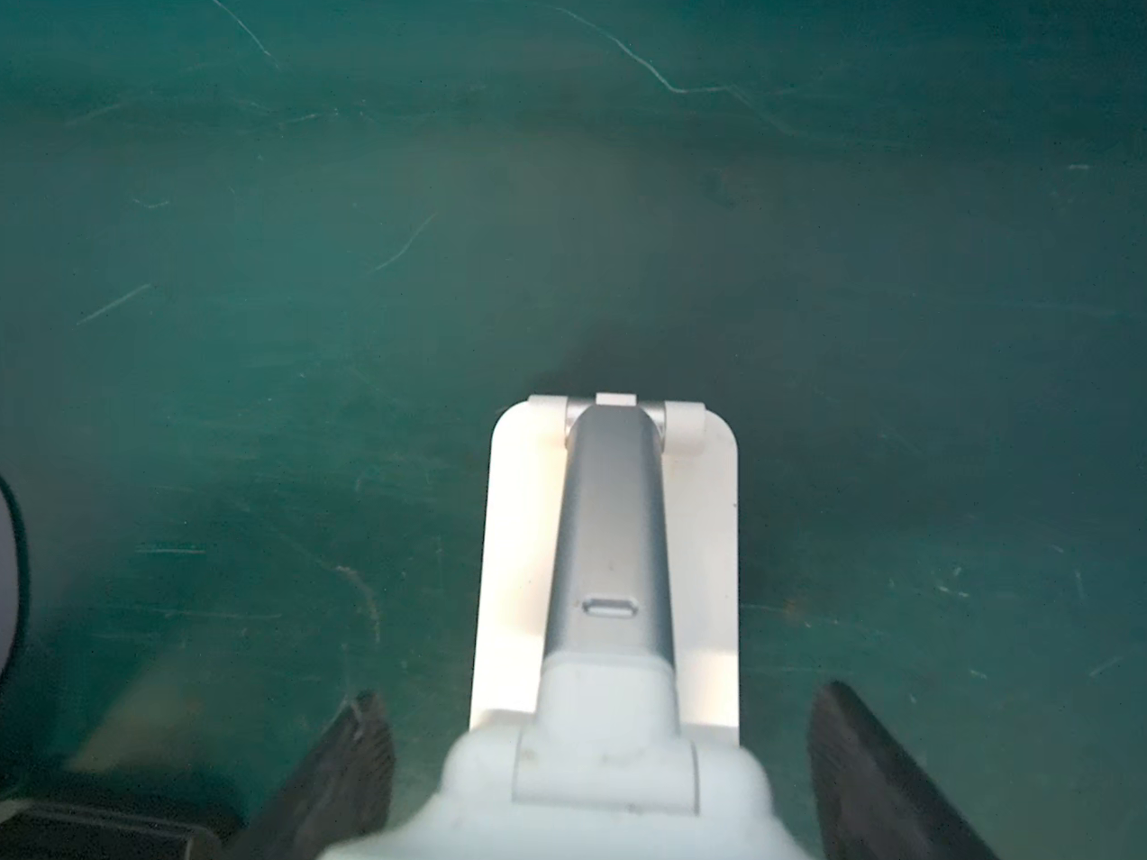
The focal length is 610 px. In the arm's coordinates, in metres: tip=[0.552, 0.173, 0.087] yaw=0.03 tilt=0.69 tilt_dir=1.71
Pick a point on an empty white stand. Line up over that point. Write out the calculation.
Empty white stand: pixel (606, 571)
Spot straight below the gripper: (579, 721)
Gap right in the picture ≈ 0.005 m
Gap up in the picture ≈ 0.020 m
Picture right, in the arm's axes = (cos(yaw), sin(yaw)) = (cos(0.03), sin(0.03)) = (1.000, 0.030)
Picture up, in the arm's axes = (-sin(yaw), cos(yaw)) = (-0.030, 1.000)
Move = gap right × picture right + gap up × picture up = 0.005 × (1.000, 0.030) + 0.020 × (-0.030, 1.000) = (0.004, 0.020) m
New position = tip + move = (0.552, 0.173) + (0.004, 0.020) = (0.556, 0.193) m
Distance to move = √(0.004² + 0.020²) = 0.02040 m
Lined up to begin with (within 0.02 m)? 0.02040 ≥ 0.02, so no
